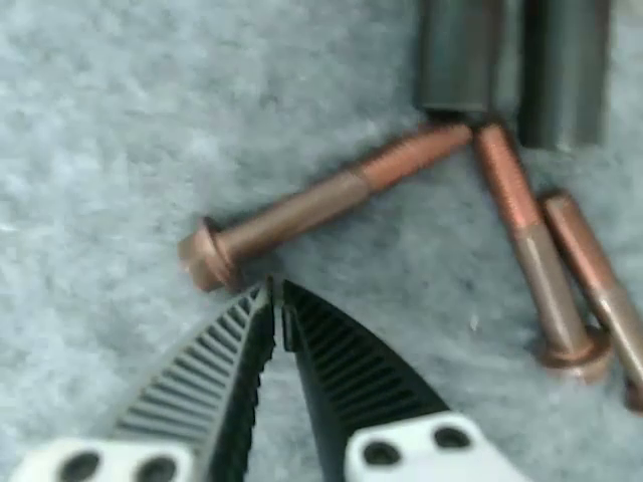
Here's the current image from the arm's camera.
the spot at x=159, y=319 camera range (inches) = 5.2
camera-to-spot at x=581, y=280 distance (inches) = 5.0
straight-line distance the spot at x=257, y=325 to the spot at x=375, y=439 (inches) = 1.8
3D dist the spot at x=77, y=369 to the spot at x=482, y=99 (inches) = 5.3
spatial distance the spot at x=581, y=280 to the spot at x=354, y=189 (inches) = 2.7
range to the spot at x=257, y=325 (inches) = 4.3
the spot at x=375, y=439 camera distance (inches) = 3.0
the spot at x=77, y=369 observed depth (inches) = 5.3
